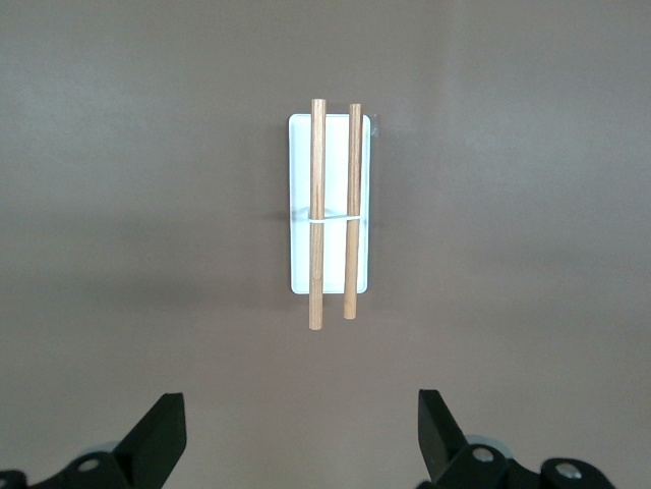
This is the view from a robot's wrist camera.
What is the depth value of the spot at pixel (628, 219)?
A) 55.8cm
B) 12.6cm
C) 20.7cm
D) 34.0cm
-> A
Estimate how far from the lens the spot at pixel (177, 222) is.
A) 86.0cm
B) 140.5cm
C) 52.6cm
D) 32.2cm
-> C
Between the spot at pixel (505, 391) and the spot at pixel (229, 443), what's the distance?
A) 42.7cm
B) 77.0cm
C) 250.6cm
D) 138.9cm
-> A
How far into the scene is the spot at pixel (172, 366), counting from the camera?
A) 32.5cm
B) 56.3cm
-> B
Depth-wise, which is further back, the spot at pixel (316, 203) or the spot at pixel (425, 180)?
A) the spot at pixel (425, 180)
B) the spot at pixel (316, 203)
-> A
